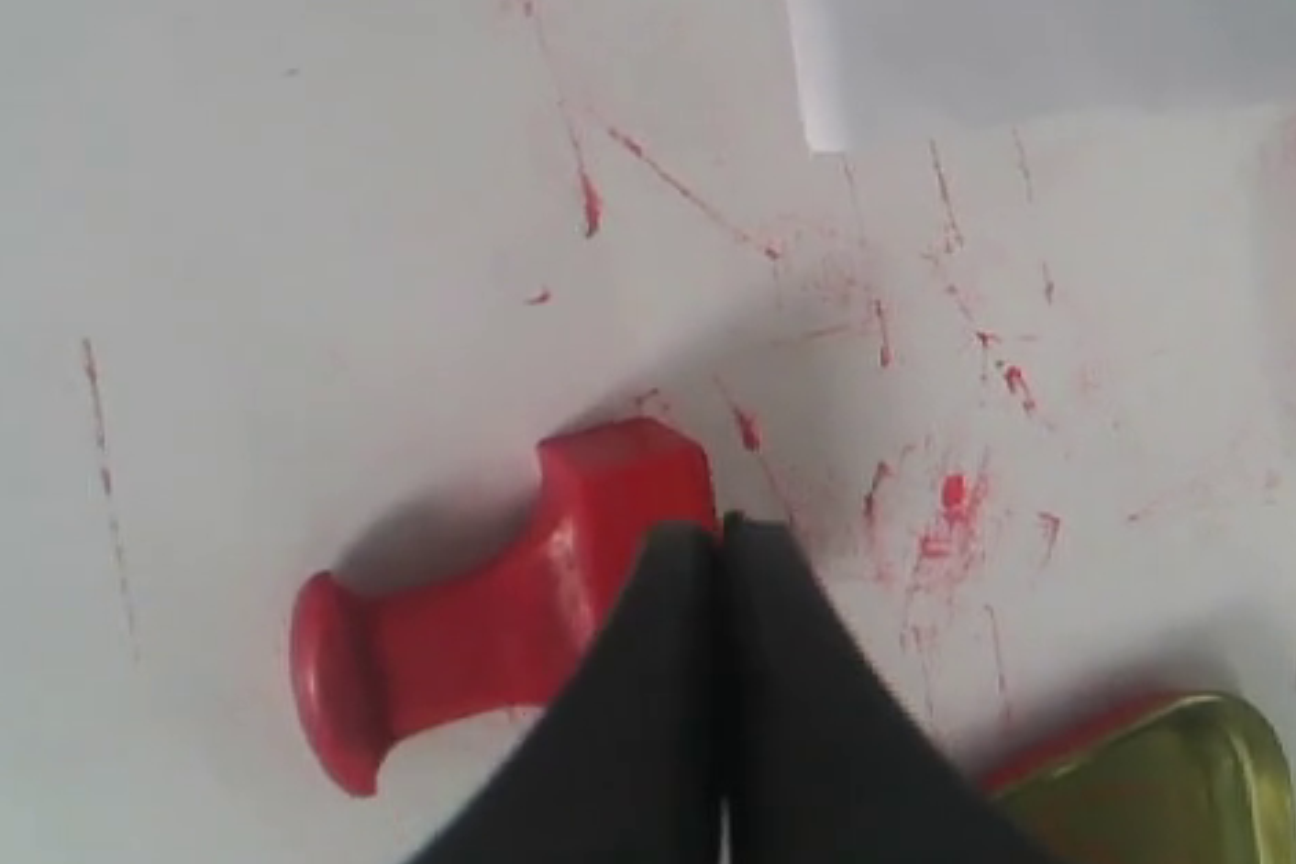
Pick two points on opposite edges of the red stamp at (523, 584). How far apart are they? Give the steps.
True size: about 5.7 cm
Endpoints: (301, 715), (710, 476)
Size in pixels = sqrt((710 - 301)^2 + (715 - 476)^2) = 474 px
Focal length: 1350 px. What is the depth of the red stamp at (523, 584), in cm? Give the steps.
Depth = focal length * true size / size in pixels = 1350 * 5.7 / 474 = 16.2 cm
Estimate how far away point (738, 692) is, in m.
0.09
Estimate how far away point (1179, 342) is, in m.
0.24
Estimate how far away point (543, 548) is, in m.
0.17
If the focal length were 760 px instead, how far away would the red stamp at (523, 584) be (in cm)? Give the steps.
Depth = focal length * true size / size in pixels = 760 * 5.7 / 474 = 9.1 cm
